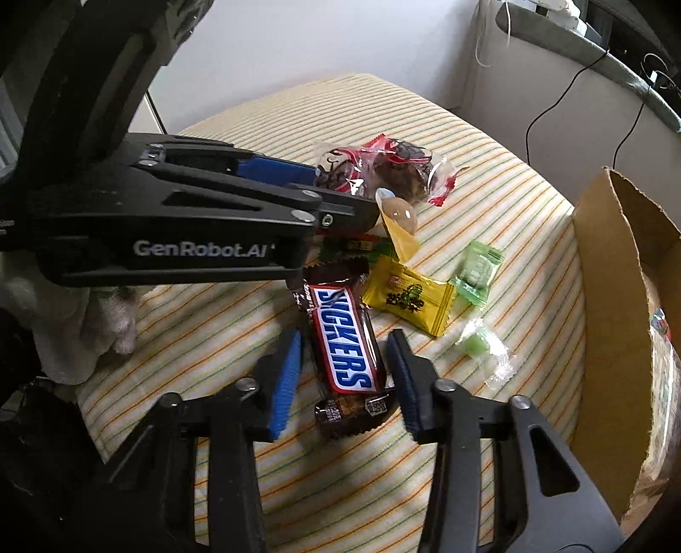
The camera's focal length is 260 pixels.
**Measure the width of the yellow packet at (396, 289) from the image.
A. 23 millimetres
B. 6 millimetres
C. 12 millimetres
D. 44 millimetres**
A

